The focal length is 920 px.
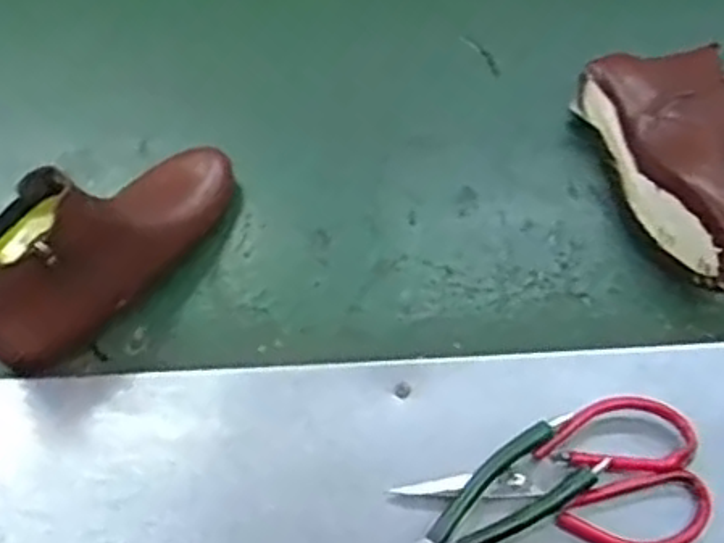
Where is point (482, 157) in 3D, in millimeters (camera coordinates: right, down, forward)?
(110, -104, 842)

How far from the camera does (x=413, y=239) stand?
783 millimetres

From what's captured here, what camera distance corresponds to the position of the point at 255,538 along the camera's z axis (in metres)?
0.617

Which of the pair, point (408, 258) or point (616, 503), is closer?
point (616, 503)

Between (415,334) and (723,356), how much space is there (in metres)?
0.227

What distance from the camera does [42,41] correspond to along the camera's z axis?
119.2 cm

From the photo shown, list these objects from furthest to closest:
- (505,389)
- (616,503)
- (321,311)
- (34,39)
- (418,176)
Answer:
(34,39) > (418,176) > (321,311) > (505,389) > (616,503)

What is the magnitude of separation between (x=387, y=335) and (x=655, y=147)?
262 mm

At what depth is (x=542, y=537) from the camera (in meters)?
0.606

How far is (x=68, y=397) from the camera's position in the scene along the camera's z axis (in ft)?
2.235

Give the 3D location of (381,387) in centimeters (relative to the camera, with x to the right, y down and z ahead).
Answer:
(1.4, 8.5, 66.8)

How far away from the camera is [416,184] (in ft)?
2.704

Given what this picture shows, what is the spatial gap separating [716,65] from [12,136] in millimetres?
906

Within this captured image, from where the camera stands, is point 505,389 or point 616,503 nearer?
point 616,503

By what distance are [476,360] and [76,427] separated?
0.298 metres

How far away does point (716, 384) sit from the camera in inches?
26.10

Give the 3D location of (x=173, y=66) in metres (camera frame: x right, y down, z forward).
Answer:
(-0.245, -0.265, 1.189)

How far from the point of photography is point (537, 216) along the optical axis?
0.796 meters

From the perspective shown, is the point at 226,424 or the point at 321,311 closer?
the point at 226,424

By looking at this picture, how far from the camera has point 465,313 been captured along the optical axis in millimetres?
741

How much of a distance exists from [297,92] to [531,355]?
1.967 feet

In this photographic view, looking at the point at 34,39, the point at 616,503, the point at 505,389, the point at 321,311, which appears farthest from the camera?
the point at 34,39

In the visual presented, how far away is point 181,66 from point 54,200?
0.573 meters
